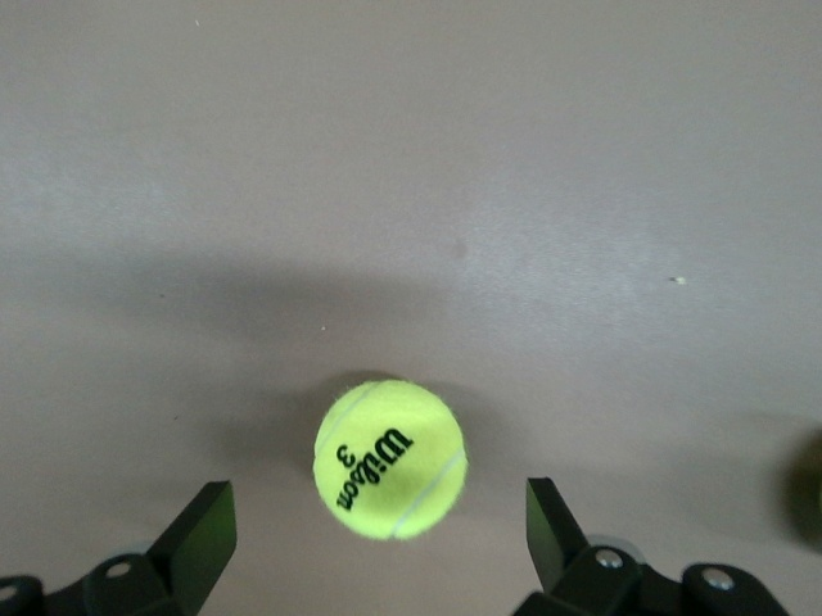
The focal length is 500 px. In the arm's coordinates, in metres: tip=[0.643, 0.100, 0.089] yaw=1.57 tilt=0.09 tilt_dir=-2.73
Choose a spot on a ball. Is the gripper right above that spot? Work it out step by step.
Ball: pixel (389, 448)
Going straight down, the gripper lands at: (387, 464)
Offset right in the picture ≈ 0.001 m
Offset up in the picture ≈ 0.005 m
Picture right, in the arm's axes = (cos(yaw), sin(yaw)) = (cos(1.57), sin(1.57)) = (0.001, 1.000)
Picture up, in the arm's axes = (-sin(yaw), cos(yaw)) = (-1.000, 0.001)
Move = offset right × picture right + offset up × picture up = 0.001 × (0.001, 1.000) + 0.005 × (-1.000, 0.001) = (-0.005, 0.001) m
Target = tip + move = (0.643, 0.100) + (-0.005, 0.001) = (0.638, 0.101) m
Distance to move = √((-0.005)² + 0.001²) = 0.005 m
Lined up (within 0.02 m)? 0.005 < 0.02, so yes
